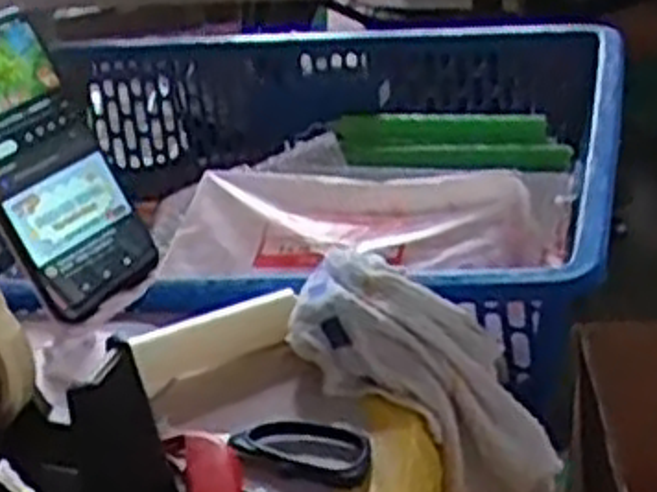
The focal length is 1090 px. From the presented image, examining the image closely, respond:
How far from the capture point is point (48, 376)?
0.660 m

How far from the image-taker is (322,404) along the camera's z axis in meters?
0.595

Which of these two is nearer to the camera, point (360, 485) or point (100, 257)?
point (360, 485)

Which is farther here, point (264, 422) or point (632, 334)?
point (632, 334)

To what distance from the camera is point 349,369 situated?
602 millimetres

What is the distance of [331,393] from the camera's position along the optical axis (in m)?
0.601

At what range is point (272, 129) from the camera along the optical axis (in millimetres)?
1109

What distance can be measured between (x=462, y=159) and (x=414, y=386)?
0.432 metres

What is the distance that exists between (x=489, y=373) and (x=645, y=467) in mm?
433

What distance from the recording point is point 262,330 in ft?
2.086

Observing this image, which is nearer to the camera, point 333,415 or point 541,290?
point 333,415

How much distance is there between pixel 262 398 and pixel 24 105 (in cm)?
20.8

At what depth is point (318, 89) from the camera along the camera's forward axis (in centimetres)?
106.7

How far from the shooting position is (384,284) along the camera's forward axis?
2.071ft

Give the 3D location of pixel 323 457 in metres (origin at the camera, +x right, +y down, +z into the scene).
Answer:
(-0.002, 0.108, 0.556)

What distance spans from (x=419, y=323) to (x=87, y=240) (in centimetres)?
19.0

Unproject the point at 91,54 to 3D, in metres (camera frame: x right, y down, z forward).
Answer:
(-0.245, -0.198, 1.122)

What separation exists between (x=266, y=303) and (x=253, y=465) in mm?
121

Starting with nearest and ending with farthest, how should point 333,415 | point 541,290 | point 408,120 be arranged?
point 333,415, point 541,290, point 408,120

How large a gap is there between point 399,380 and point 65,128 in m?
0.232

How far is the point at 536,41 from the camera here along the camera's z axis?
0.962 m

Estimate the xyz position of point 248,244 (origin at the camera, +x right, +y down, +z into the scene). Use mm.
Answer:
(-61, -1, 830)

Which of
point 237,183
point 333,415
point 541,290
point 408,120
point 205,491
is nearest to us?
point 205,491
